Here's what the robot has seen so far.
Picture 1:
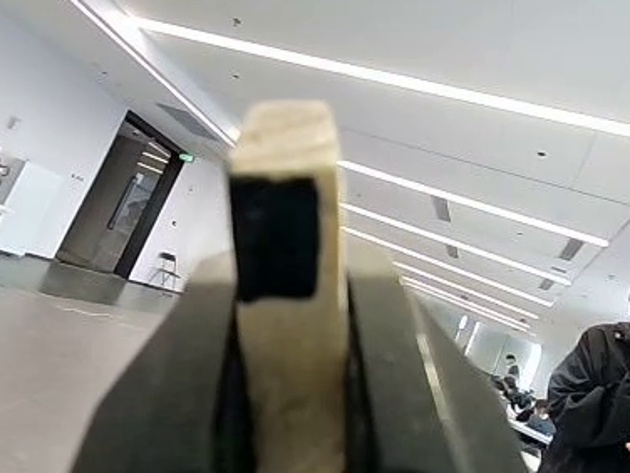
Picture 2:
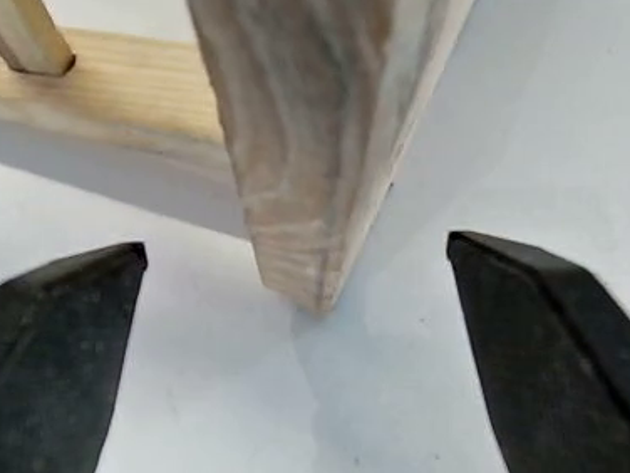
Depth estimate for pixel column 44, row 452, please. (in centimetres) 6.2 cm or so.
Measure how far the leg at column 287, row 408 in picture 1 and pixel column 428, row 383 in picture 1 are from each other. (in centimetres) They're about 2.1 cm apart.
